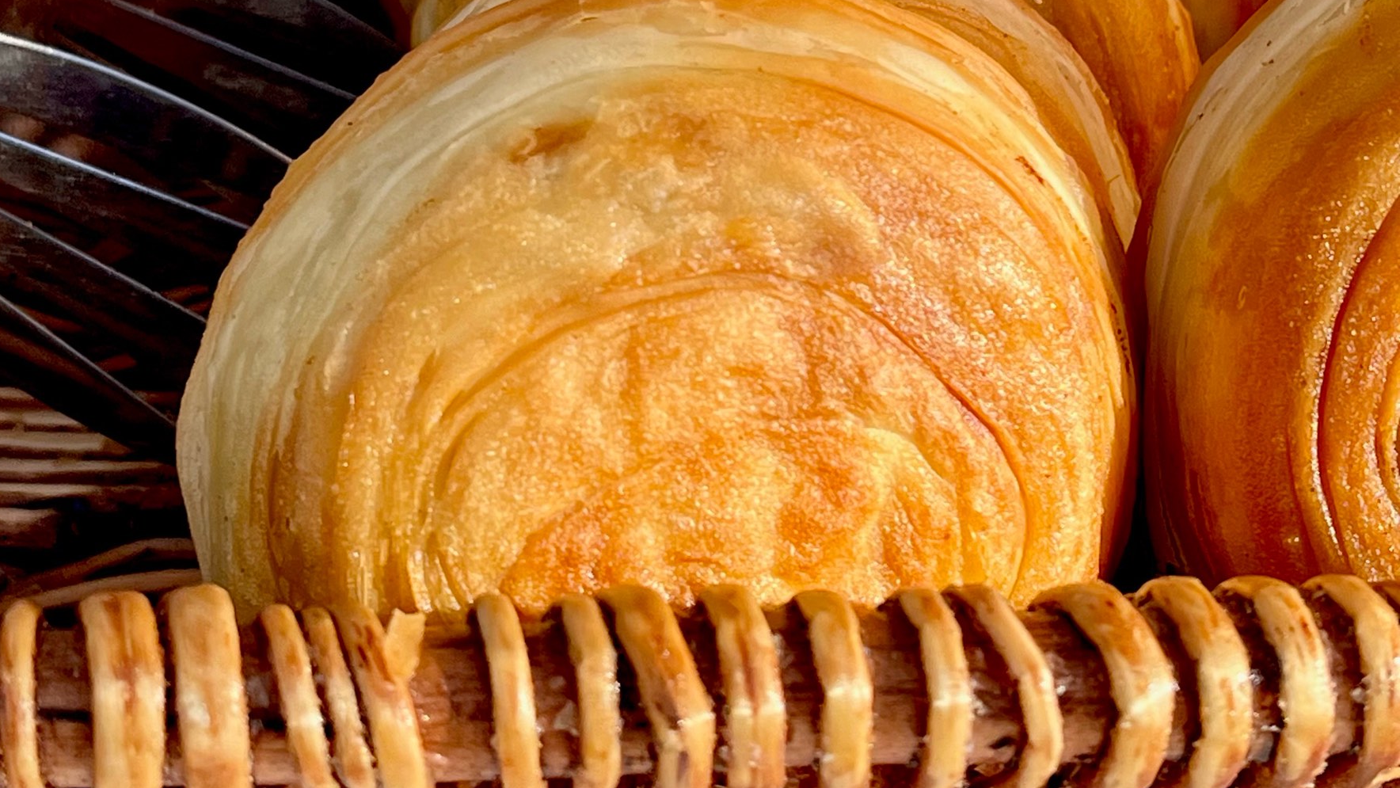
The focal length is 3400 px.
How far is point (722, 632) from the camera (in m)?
0.348
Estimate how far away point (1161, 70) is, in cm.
42.6
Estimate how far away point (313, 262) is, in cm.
37.7
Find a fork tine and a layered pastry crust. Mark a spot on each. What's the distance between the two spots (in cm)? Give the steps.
Fork tine: at (120, 119), depth ≈ 45.3 cm
Layered pastry crust: at (667, 314), depth ≈ 36.5 cm
Offset in the image plane ≈ 7.2 cm
Depth offset = 45.3 - 36.5 = 8.8 cm
Total distance = sqrt(offset in the image plane^2 + depth offset^2) = sqrt(7.2^2 + 8.8^2) = 11.4 cm
